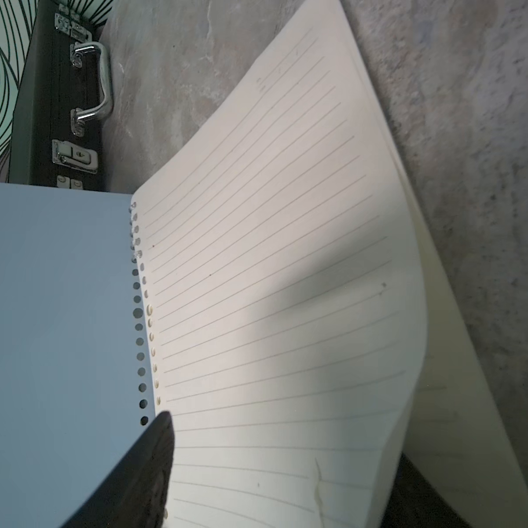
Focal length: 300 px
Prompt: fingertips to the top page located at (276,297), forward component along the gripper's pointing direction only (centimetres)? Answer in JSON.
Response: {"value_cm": 4.7}

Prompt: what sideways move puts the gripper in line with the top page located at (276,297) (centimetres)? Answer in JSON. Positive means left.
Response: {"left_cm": -0.7}

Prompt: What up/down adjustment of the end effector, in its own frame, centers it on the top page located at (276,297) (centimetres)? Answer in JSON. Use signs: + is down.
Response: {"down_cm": -1.6}

